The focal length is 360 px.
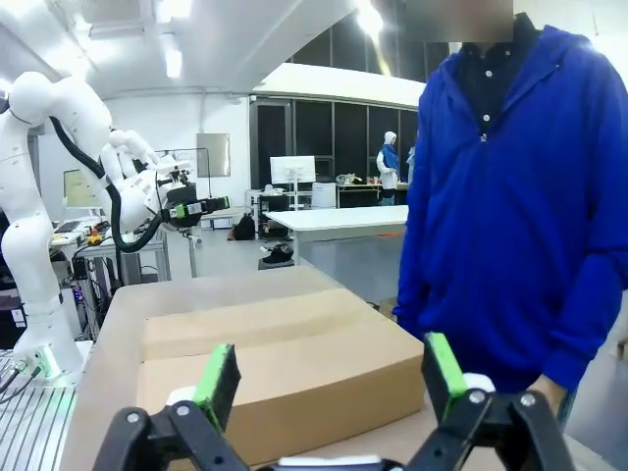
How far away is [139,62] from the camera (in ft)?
11.046

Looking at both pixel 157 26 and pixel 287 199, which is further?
pixel 287 199

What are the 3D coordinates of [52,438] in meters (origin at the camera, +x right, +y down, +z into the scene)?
(-0.509, 0.375, 0.476)

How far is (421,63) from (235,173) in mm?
3978

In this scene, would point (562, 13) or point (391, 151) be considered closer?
point (562, 13)

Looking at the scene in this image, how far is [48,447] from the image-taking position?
1.463 feet

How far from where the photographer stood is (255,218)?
15.062 feet

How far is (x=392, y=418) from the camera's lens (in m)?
0.413

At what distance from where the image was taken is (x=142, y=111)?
4632 mm

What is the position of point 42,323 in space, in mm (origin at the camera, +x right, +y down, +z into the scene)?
(-629, 180, 635)

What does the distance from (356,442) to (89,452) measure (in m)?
0.343

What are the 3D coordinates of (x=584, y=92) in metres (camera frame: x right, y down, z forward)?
(0.334, -0.189, 0.317)

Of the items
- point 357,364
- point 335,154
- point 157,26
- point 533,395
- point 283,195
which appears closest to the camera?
point 533,395

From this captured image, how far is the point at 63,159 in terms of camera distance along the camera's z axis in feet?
13.641

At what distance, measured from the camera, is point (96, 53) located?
2.829 meters

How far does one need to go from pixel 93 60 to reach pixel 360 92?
421.9cm

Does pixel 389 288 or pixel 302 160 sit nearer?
pixel 389 288

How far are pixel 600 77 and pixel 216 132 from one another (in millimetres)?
5376

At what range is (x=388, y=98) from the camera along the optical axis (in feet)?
19.088

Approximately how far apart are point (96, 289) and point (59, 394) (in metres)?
1.868

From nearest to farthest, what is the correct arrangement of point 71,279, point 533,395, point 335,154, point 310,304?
1. point 533,395
2. point 310,304
3. point 71,279
4. point 335,154

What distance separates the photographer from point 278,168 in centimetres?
477.7

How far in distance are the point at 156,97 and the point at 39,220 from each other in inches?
193.51
